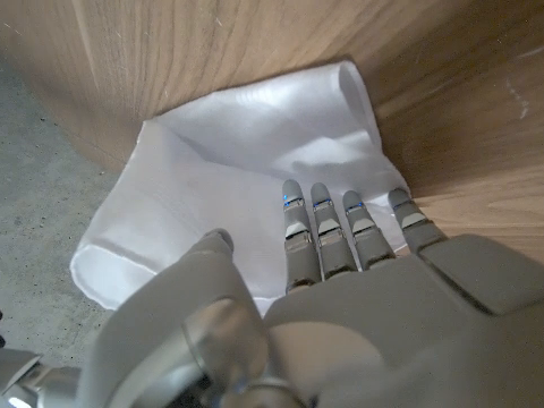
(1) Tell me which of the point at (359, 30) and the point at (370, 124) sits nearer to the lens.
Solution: The point at (359, 30).
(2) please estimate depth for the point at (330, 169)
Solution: Around 0.153 metres.
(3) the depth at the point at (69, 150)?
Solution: Around 0.711 metres.
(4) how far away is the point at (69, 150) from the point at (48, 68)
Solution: Around 0.527 metres.
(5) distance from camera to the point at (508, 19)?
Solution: Around 0.070 metres.
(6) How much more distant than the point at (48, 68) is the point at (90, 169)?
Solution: Around 0.453 metres.
